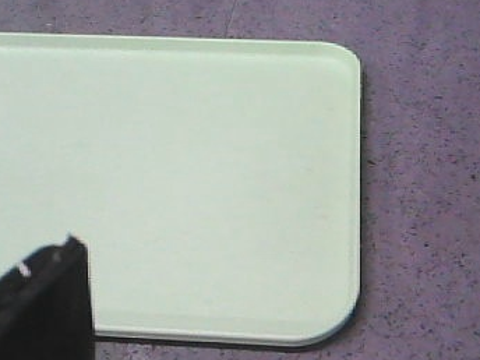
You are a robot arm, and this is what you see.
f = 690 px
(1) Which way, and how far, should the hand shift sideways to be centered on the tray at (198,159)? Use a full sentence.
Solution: The arm's lateral step to align the jaws with the tray is 68mm left.
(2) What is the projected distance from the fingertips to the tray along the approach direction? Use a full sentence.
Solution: The gripper's remaining advance to be level with the tray is 305mm.
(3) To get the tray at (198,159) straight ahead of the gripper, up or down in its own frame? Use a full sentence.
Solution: To aim directly at the tray at (198,159), the end effector must shift, in its own frame, down.
